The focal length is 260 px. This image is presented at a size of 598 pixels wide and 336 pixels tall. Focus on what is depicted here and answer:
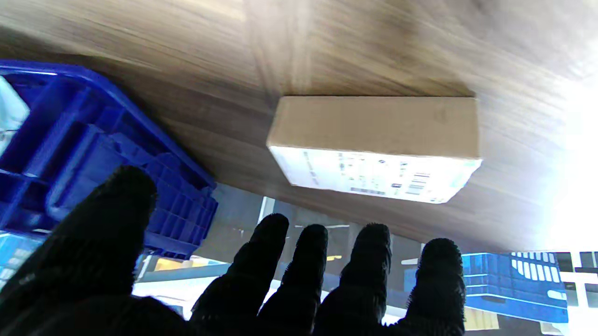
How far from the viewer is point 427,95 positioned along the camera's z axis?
16.6 centimetres

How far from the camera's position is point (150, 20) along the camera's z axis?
0.532 ft

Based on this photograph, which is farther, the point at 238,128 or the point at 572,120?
the point at 238,128

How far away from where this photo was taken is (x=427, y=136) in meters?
0.154

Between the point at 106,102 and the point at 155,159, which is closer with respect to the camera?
the point at 106,102

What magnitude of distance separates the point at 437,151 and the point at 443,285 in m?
0.078

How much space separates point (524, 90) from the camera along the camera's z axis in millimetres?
144

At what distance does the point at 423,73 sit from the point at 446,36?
1.02 inches

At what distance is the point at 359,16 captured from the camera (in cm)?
12.8

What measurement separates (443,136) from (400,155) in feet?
0.090

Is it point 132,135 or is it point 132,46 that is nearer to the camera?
point 132,46

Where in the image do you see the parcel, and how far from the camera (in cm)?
(373, 147), 16.0 cm

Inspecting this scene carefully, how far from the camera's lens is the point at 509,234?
0.377 meters

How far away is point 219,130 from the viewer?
286 millimetres

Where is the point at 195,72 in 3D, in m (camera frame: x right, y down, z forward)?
(-0.071, -0.079, 0.200)

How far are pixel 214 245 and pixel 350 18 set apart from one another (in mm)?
443

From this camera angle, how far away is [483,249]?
498 mm

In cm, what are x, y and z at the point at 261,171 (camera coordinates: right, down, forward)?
(-3.8, -0.1, 37.9)
